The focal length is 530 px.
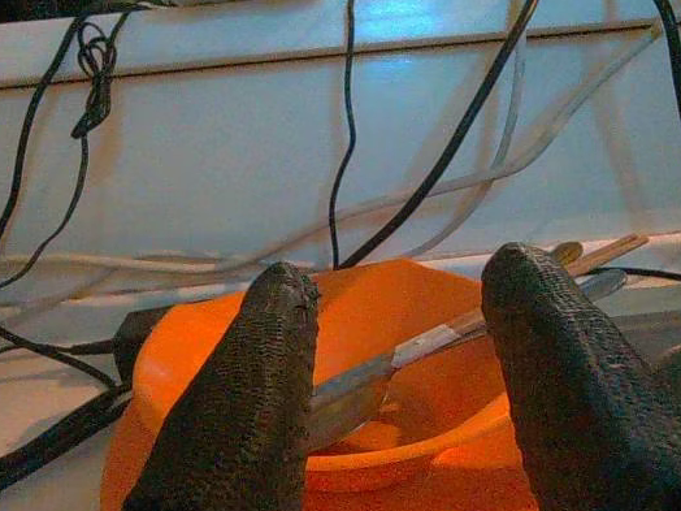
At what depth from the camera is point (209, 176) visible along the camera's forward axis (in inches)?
14.98

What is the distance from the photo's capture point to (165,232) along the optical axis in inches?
15.38

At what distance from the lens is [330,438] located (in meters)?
0.257

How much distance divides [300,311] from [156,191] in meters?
0.324

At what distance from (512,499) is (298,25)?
0.973 ft

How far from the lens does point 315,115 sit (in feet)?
1.214

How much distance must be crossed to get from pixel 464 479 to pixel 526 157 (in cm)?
19.5

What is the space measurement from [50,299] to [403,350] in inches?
11.21

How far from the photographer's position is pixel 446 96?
0.369 metres

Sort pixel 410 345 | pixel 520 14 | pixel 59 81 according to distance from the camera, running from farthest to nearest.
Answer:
pixel 59 81 → pixel 520 14 → pixel 410 345

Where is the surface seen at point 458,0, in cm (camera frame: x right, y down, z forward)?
(7.6, -16.5, 33.5)

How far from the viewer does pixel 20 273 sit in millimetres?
387

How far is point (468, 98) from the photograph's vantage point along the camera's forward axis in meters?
0.370

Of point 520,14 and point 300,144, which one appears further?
point 300,144

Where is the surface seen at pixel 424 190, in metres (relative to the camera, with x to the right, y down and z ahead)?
(0.051, -0.039, 0.317)

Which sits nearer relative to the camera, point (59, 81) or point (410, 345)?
point (410, 345)

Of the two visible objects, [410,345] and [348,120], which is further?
[348,120]

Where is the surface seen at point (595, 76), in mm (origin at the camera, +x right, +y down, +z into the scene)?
(183, -128, 366)

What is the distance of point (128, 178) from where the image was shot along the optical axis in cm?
38.0

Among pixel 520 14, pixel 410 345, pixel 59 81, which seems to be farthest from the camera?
pixel 59 81

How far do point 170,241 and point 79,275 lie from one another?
0.071m

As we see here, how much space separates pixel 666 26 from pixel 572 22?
2.55 inches

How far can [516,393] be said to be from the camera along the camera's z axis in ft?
0.276
